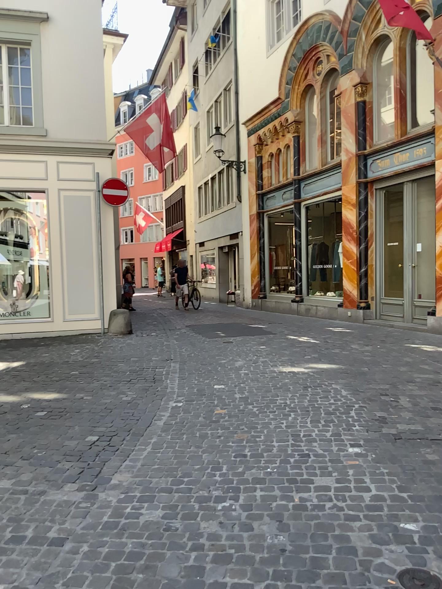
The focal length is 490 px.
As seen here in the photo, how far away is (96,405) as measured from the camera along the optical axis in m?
4.72

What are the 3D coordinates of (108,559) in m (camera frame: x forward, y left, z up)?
(2.27, 0.53, -1.23)

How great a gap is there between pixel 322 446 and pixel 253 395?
4.70 ft

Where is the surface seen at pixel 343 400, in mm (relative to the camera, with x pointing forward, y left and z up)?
(4586, -1134, -1008)

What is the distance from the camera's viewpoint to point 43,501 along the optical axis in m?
2.83

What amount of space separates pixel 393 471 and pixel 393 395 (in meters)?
1.72

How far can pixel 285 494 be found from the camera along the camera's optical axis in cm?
279

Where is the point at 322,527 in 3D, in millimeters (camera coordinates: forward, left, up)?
(2447, -501, -1170)

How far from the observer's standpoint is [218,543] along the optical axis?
234 cm

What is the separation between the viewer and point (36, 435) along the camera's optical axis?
395cm

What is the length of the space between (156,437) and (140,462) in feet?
1.68

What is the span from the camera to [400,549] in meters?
2.25

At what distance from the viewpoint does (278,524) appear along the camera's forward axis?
248 centimetres

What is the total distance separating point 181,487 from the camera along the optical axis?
9.67 ft

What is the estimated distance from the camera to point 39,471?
3.26 meters
